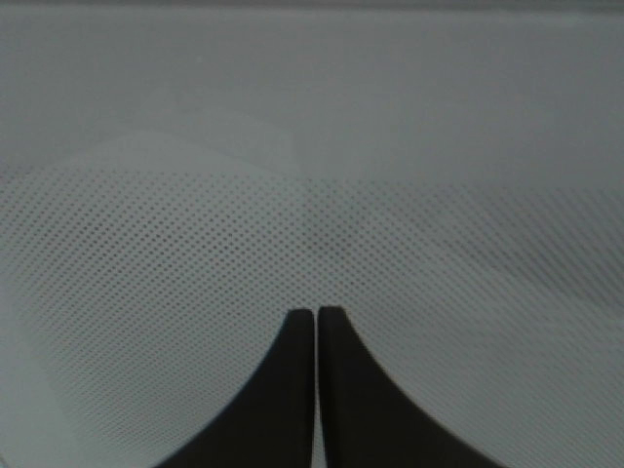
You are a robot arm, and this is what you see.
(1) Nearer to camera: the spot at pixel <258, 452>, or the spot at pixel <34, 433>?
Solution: the spot at pixel <258, 452>
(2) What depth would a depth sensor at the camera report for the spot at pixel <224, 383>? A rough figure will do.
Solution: 249 millimetres
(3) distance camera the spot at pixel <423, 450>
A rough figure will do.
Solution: 63 millimetres
